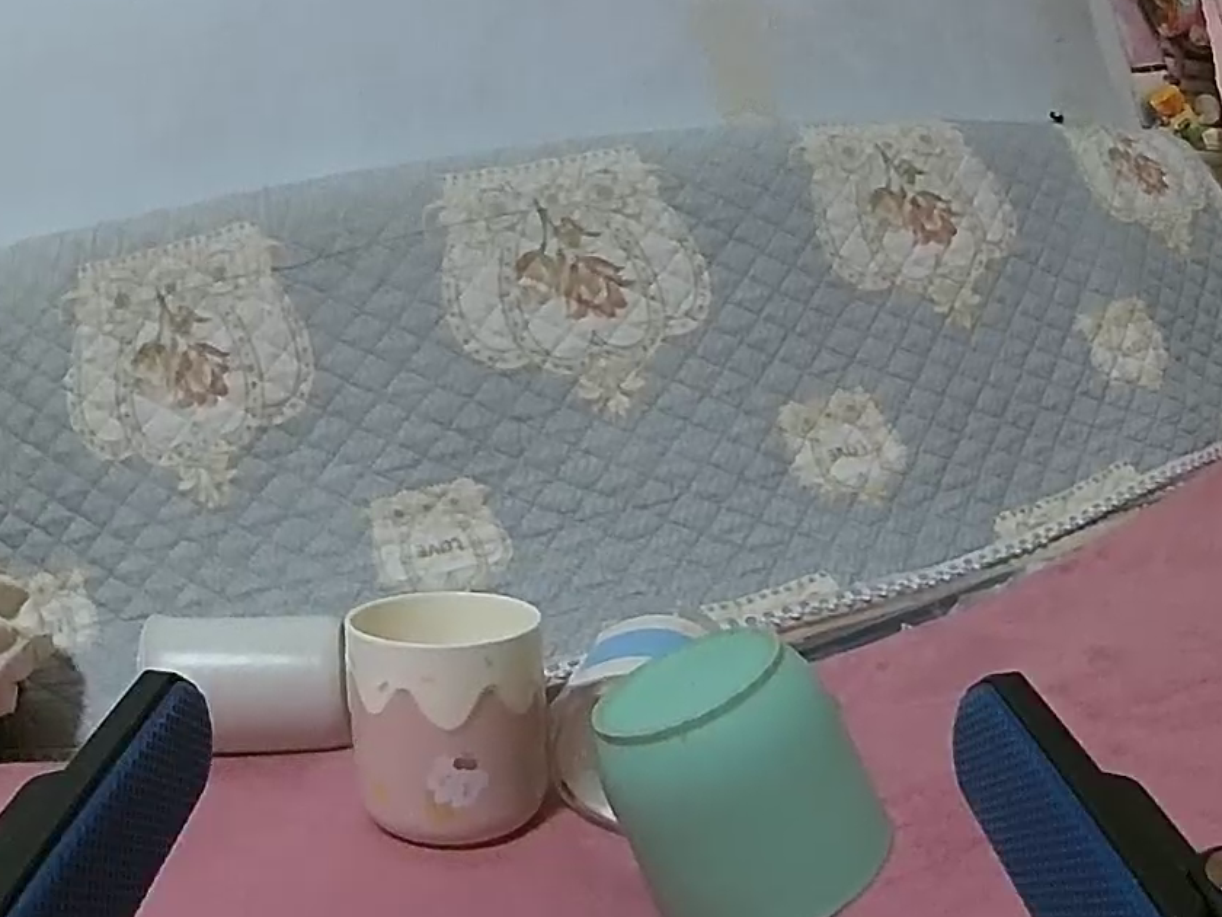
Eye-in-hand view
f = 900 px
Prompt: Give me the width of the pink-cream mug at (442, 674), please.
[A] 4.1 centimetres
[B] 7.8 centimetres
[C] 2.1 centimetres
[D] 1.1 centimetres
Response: [B] 7.8 centimetres

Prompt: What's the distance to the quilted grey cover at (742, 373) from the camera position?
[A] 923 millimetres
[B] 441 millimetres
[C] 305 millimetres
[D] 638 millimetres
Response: [D] 638 millimetres

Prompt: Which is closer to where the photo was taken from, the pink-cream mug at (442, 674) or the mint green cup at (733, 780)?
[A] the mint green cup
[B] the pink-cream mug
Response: [A] the mint green cup

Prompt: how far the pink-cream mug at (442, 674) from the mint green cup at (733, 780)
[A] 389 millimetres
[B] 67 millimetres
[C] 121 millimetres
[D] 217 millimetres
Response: [C] 121 millimetres

